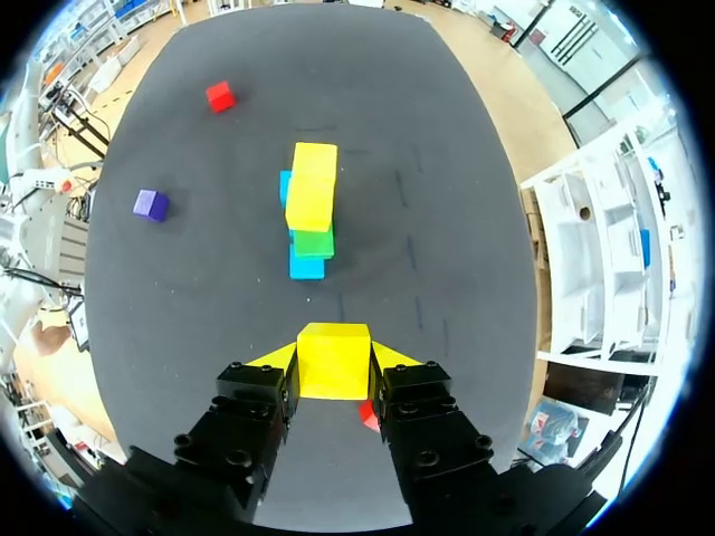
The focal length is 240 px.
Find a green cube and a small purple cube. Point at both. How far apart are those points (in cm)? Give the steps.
Green cube: at (311, 245), depth ≈ 17.6 cm
Small purple cube: at (152, 203), depth ≈ 19.1 cm
Offset in the image plane ≈ 19.1 cm
Depth offset = 19.1 - 17.6 = 1.5 cm
Straight-line distance = sqrt(offset in the image plane^2 + depth offset^2) = sqrt(19.1^2 + 1.5^2) = 19.2 cm
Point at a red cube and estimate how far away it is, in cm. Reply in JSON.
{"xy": [219, 94], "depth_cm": 22.1}
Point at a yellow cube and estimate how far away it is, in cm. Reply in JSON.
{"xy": [311, 189], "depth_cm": 15.2}
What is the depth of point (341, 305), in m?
0.23
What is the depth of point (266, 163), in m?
0.24
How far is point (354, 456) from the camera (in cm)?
20.8
